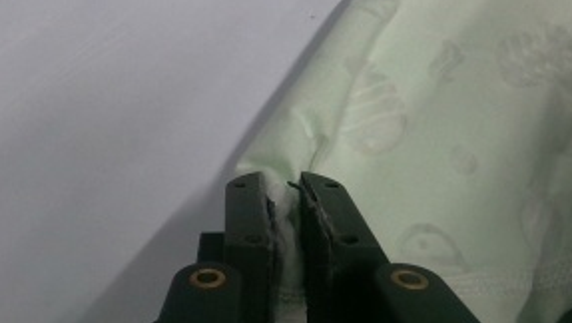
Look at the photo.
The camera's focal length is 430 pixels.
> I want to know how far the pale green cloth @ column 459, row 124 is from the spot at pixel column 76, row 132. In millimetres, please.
103 millimetres.
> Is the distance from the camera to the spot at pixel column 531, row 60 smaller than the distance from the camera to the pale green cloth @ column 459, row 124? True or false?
False.
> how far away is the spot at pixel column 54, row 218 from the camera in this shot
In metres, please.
0.10 metres.
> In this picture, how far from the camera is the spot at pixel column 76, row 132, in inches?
4 inches.
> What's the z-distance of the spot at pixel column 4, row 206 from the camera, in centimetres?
10 centimetres.
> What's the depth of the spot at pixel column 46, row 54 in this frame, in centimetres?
12 centimetres.
